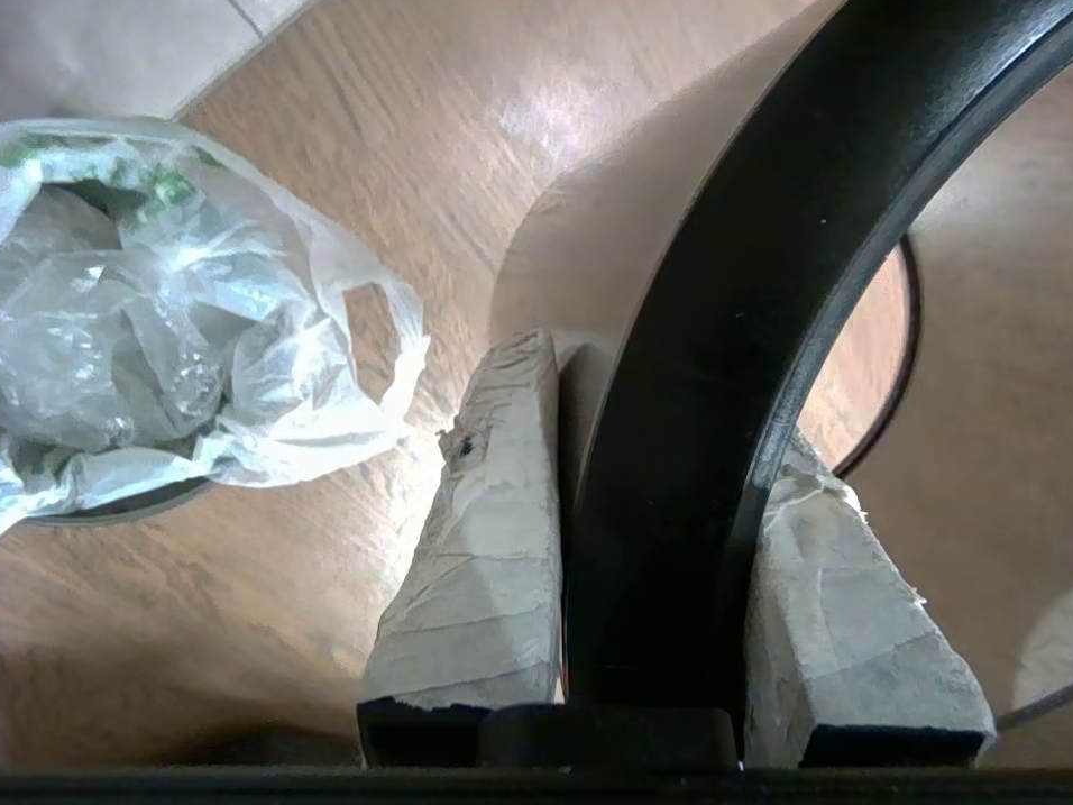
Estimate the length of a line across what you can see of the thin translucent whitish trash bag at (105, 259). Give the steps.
Real size ~ 19.2 cm
Edge pixels: (79, 120), (149, 490)
Size in the image = sqrt((149 - 79)**2 + (490 - 120)**2) = 377 px
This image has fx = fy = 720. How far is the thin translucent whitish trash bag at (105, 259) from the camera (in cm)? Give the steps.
Depth = focal length * real size / size in the image = 720 * 19.2 / 377 = 36.7 cm
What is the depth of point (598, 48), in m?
0.843
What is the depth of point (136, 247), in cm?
37.0
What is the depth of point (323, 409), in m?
0.422
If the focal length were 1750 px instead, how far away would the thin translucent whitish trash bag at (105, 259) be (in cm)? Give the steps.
Depth = focal length * real size / size in the image = 1750 * 19.2 / 377 = 89.1 cm
